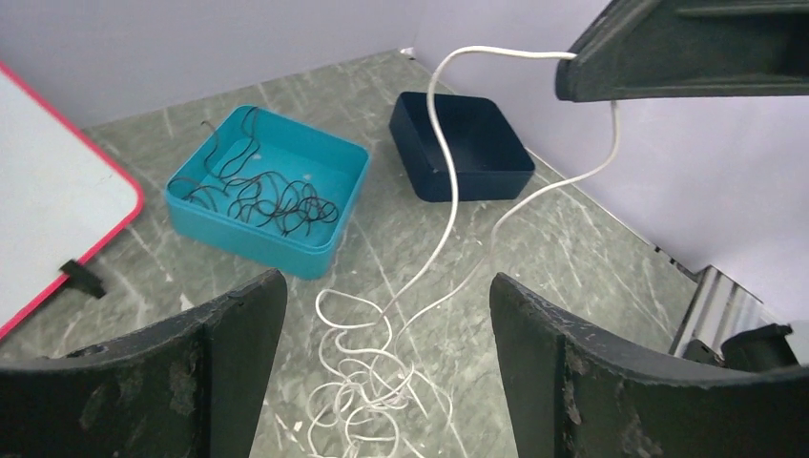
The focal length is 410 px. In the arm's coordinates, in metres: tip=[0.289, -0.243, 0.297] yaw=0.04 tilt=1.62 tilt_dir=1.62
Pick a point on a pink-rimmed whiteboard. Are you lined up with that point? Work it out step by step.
Pink-rimmed whiteboard: at (72, 197)
Where the gripper would land, going straight down: below the picture
Gap right in the picture ≈ -0.252 m
Gap up in the picture ≈ 0.180 m
Picture right, in the arm's axes = (cos(yaw), sin(yaw)) = (cos(0.04), sin(0.04)) = (0.999, 0.040)
Picture up, in the arm's axes = (-sin(yaw), cos(yaw)) = (-0.040, 0.999)
Move = gap right · picture right + gap up · picture up = -0.252 · (0.999, 0.040) + 0.180 · (-0.040, 0.999) = (-0.259, 0.170) m
New position = tip + move = (0.289, -0.243) + (-0.259, 0.170) = (0.030, -0.073) m
Length of the move = √((-0.259)² + 0.170²) = 0.310 m
Lined up (within 0.02 m)? 0.310 ≥ 0.02, so no
